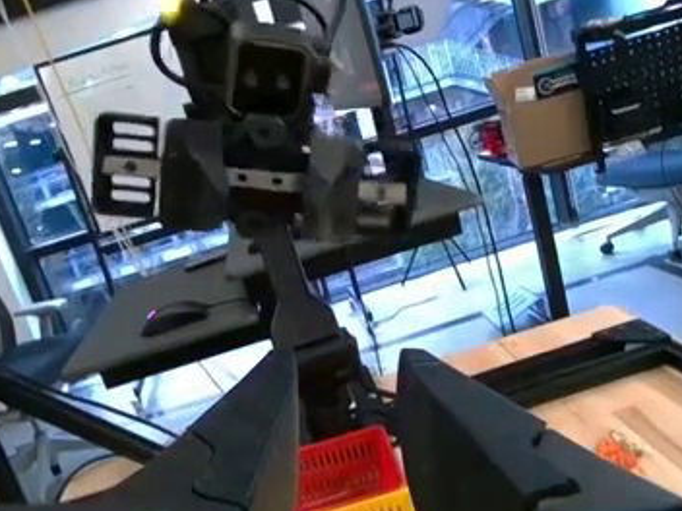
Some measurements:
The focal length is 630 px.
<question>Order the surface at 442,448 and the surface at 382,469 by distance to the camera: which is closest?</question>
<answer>surface at 442,448</answer>
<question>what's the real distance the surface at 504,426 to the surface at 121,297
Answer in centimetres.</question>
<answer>147.3</answer>
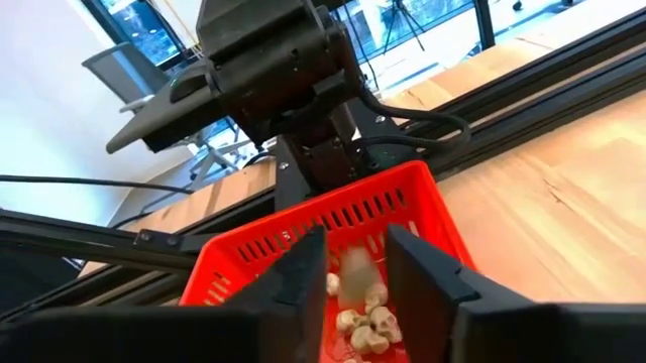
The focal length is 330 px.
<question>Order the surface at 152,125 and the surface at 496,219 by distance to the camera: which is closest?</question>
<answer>surface at 496,219</answer>
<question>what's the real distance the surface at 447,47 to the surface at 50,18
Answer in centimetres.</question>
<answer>308.9</answer>
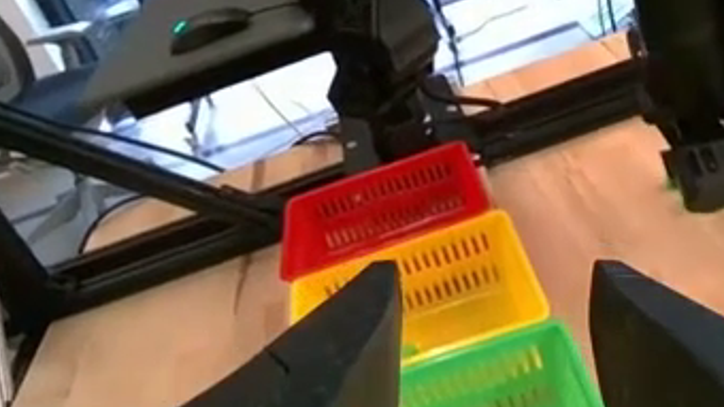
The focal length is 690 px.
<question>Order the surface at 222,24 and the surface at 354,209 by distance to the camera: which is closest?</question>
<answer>surface at 354,209</answer>
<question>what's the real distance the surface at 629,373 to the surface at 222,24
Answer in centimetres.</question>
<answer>101.9</answer>
